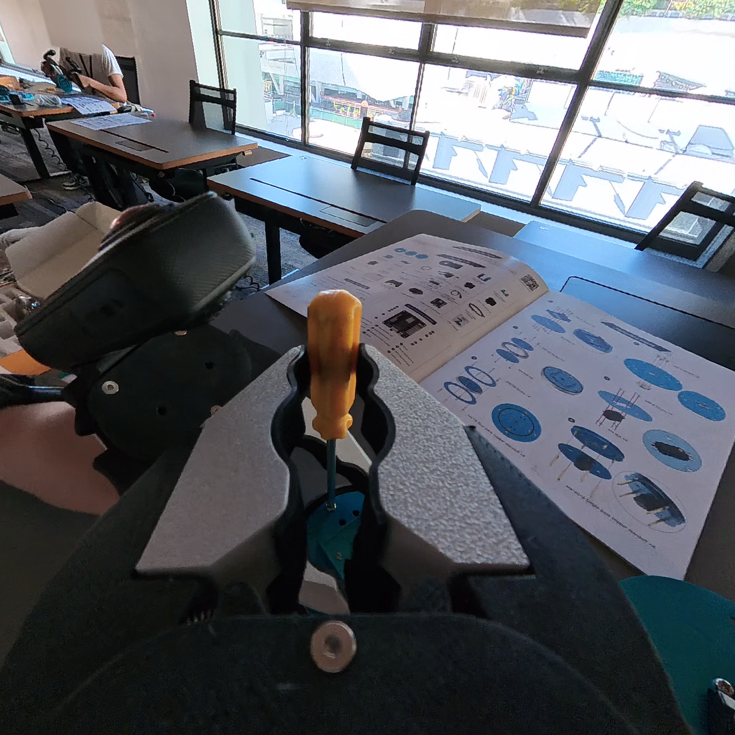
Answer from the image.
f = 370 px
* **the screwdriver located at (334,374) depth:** 13.2 centimetres
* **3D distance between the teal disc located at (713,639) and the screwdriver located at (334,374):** 22.0 centimetres
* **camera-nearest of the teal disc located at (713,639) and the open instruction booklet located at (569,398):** the teal disc
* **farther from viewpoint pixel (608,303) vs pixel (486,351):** pixel (608,303)
